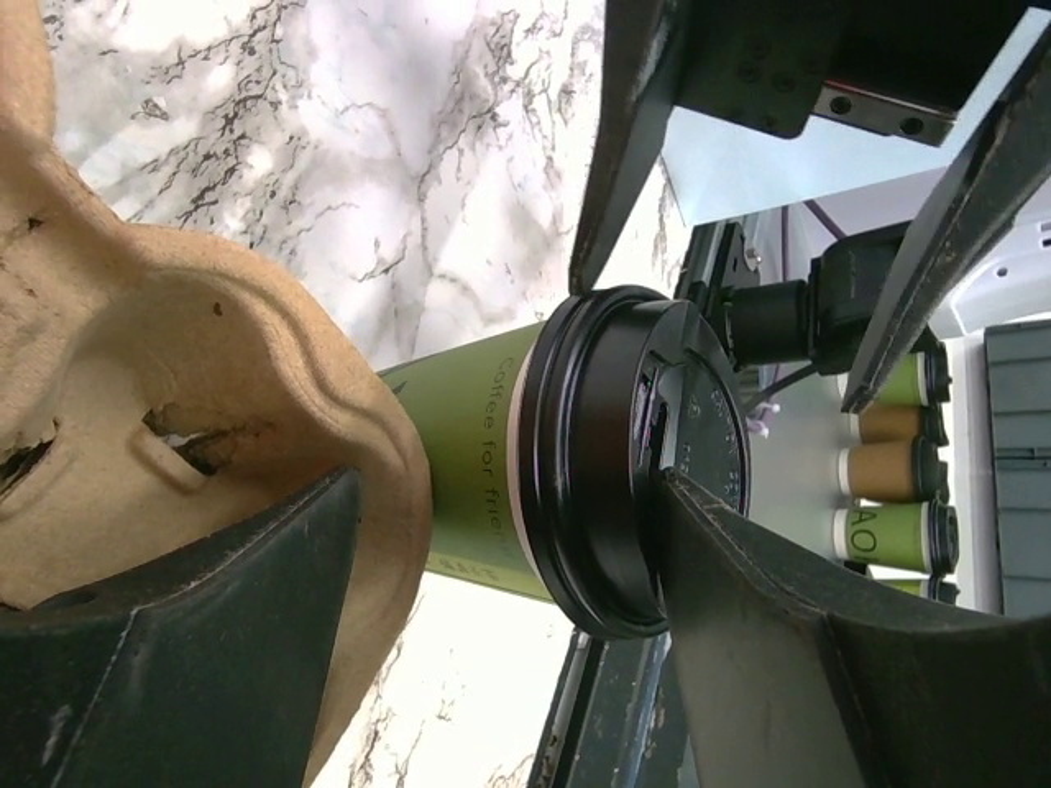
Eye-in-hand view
The segment joining the black lid at (629, 389) and the cup at (913, 537) has a length of 74.0 cm.
When the black lid at (629, 389) and the cup at (913, 537) are compared by distance to the camera, the closer is the black lid.
